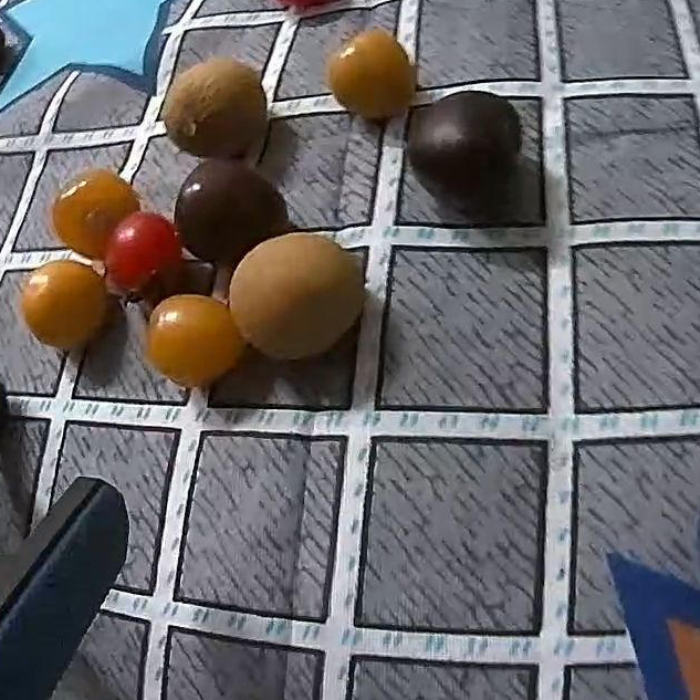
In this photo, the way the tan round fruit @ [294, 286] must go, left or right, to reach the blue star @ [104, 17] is left.
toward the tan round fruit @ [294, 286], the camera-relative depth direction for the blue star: closer
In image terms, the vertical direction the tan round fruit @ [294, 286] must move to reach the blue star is up.
